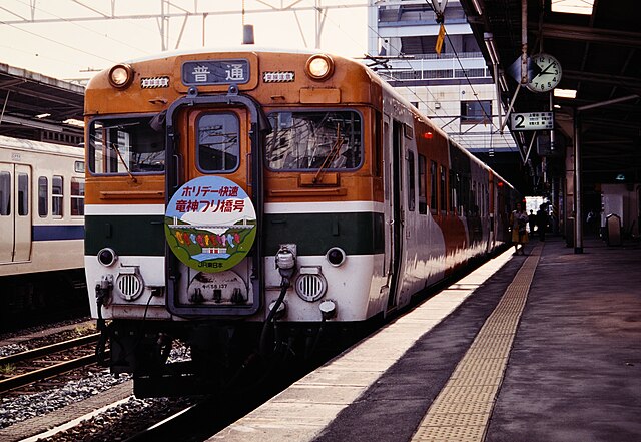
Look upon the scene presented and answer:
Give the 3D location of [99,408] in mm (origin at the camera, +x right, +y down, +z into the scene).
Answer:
(-2000, 1696, 8383)

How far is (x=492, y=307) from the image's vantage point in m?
11.8

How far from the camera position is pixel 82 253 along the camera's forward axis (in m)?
16.9

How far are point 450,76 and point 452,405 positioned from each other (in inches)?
2073

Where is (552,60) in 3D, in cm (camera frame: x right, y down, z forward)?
(398, -275, 1588)

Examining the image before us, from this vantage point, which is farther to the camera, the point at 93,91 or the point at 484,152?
the point at 484,152

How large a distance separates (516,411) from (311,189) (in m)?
2.63

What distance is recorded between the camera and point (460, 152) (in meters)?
16.6

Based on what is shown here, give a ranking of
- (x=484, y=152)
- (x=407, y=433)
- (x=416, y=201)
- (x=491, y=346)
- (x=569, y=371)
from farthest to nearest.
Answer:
(x=484, y=152)
(x=416, y=201)
(x=491, y=346)
(x=569, y=371)
(x=407, y=433)

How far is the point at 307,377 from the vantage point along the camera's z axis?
22.2 feet

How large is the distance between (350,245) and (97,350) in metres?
2.17

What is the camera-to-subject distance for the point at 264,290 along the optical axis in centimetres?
728

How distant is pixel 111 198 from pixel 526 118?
13869mm

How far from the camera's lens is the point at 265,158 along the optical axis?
7383 millimetres

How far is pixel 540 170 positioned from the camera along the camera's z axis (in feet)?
143

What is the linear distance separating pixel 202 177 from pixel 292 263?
97cm

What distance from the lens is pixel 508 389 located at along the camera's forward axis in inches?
241

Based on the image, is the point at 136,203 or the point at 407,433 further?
the point at 136,203

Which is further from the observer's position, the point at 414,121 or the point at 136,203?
the point at 414,121

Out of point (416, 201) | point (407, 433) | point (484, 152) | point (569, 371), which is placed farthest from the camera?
point (484, 152)

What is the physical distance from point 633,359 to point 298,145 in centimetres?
312

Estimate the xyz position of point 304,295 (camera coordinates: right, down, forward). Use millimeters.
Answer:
(-121, 577, 7203)

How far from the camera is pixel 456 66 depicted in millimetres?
59094
